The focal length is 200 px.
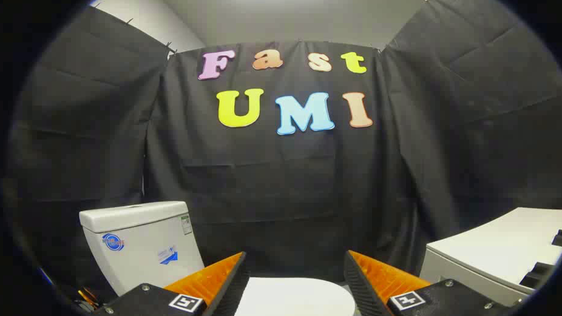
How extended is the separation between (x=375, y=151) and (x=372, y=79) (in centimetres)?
72.0

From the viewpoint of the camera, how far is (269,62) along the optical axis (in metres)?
1.457

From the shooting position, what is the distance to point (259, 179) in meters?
1.161

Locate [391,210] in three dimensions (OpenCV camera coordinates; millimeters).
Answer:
(687, 371, 1063)

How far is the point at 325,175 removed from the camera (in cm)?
116.9

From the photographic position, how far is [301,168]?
1.181 metres

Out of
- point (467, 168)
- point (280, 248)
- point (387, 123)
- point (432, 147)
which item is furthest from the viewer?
point (387, 123)

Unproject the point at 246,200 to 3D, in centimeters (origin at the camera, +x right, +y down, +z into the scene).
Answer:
(-20.7, 28.1, 112.7)

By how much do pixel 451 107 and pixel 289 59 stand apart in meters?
1.260

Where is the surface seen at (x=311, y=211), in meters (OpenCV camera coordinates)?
(0.177, 0.363, 1.118)

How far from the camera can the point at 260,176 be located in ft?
3.827

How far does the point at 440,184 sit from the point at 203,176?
4.367 feet

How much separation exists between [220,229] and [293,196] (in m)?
0.498

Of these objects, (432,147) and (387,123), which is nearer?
(432,147)

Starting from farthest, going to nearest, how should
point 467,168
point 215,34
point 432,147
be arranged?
1. point 215,34
2. point 432,147
3. point 467,168

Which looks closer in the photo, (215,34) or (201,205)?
(201,205)

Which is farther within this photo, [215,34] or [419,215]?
[215,34]

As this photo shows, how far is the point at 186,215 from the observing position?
54.4 centimetres

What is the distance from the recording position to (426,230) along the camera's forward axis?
0.788 m

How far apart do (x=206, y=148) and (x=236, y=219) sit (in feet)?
1.729

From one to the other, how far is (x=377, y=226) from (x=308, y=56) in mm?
1594

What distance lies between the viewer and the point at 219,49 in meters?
1.477

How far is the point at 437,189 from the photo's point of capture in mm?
781
